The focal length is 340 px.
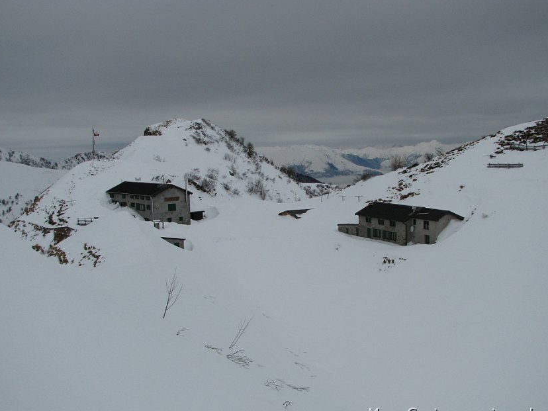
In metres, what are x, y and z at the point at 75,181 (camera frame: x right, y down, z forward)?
(-43.99, -5.43, 77.14)

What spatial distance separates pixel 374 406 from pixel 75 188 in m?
74.8

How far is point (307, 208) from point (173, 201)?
23839 mm

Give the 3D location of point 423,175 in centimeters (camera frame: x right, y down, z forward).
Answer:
(2486, -495, 5703)

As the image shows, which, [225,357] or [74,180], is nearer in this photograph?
[225,357]

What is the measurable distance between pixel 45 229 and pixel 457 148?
7654 centimetres

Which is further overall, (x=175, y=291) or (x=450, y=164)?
(x=450, y=164)

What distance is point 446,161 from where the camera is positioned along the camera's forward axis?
196ft

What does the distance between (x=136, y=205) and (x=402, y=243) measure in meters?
44.5

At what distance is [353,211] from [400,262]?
2115cm

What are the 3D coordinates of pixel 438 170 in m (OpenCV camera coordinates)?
(26.93, -5.73, 56.05)

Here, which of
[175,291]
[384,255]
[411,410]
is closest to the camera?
[411,410]

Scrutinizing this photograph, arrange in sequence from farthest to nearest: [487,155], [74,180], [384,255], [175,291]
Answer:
[74,180] → [487,155] → [384,255] → [175,291]

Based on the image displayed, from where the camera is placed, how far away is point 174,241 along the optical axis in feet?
120

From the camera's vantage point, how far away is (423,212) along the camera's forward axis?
39.9 meters

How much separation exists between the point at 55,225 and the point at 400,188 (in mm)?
56529

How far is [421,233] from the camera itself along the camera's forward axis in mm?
39064

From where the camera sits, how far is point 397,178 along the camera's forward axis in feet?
208

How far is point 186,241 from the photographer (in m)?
40.4

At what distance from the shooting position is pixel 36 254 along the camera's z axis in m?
9.78

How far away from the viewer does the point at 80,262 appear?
22759mm

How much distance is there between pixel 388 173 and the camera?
230 ft

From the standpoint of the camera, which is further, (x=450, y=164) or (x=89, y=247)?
(x=450, y=164)
